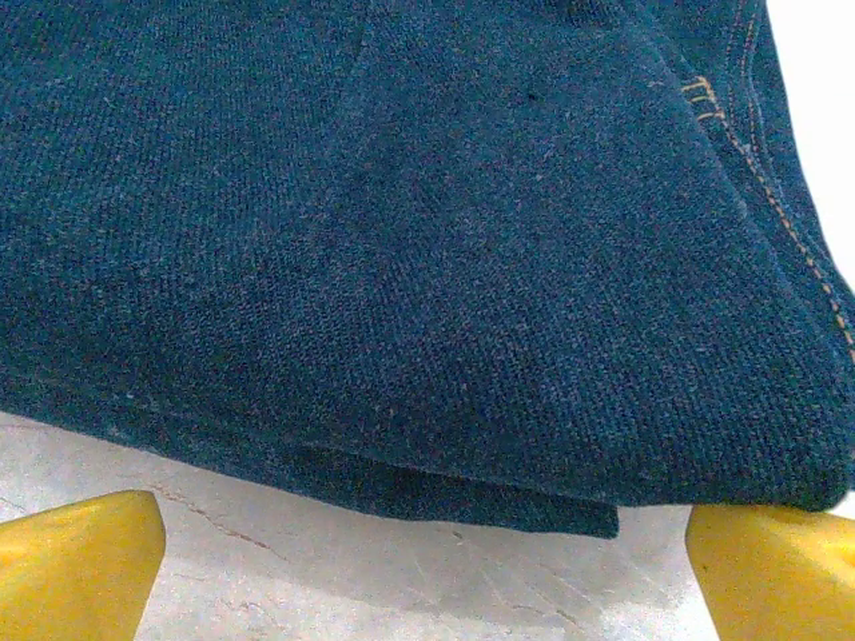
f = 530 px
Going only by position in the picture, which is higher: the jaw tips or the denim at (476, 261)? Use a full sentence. The denim at (476, 261) is higher in the picture.
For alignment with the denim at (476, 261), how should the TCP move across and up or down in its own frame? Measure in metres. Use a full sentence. In the gripper's frame, pointing the fingers straight at the denim at (476, 261) calls for a shift of 0.011 metres to the right and 0.037 metres up.
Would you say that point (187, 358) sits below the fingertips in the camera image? No.
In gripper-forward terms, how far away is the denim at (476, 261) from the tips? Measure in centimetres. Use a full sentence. The approach depth from the fingertips to the denim at (476, 261) is about 3.3 centimetres.
